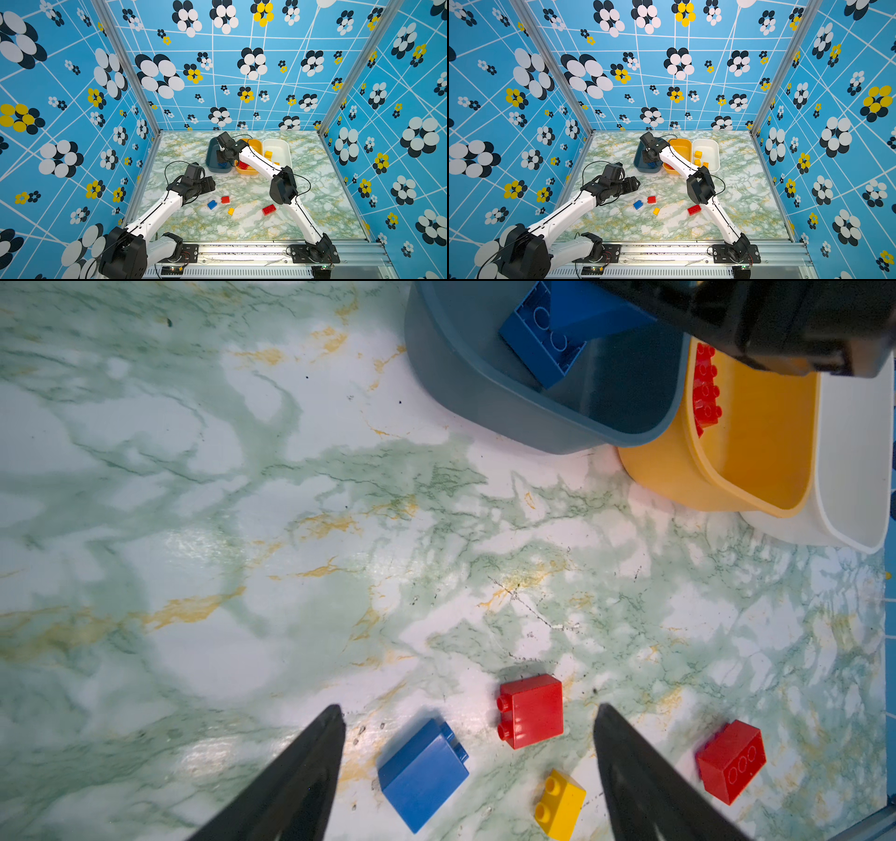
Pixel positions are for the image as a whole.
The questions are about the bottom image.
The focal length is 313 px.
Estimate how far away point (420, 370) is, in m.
0.17
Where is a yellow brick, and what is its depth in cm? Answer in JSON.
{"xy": [561, 805], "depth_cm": 20.3}
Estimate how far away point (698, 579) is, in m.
0.29
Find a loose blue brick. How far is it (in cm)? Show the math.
Pixel: (421, 770)
Edges: (401, 748), (448, 797)
Span in pixels = sqrt((448 - 401)^2 + (797 - 748)^2) = 68 px
True span: about 3.6 cm
Distance from the camera = focal length * true span / span in pixels = 313 * 3.6 / 68 = 16.6 cm
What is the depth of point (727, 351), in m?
0.09
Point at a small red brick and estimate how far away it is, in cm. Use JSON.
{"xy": [531, 710], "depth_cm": 19.6}
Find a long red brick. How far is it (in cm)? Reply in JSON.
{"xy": [732, 761], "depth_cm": 26.7}
